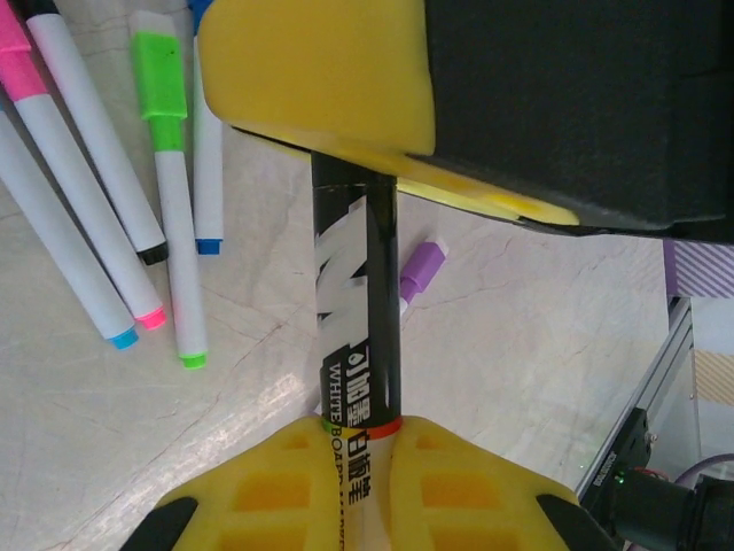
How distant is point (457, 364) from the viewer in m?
0.26

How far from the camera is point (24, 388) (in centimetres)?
12.8

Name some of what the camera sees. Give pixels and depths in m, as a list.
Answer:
- black marker (358, 287): 0.079 m

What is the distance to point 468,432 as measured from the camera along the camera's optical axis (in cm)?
27.7

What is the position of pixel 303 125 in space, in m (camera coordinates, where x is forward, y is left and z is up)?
(0.058, 0.007, 0.019)

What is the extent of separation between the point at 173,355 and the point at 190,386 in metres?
0.01

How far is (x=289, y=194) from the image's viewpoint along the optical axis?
18.3 cm

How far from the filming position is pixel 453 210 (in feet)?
0.83

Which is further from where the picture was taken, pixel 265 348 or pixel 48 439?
pixel 265 348

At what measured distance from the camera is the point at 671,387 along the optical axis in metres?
0.56

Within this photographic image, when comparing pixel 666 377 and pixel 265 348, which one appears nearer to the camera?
pixel 265 348

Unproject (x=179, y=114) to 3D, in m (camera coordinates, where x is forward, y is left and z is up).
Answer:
(0.142, 0.058, 0.052)

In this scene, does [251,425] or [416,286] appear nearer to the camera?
[251,425]

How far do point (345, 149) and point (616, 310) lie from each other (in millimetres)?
444

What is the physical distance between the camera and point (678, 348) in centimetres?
57.9

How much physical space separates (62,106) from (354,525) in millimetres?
135

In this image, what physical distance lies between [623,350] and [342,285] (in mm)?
458

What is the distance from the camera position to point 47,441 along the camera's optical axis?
0.13m
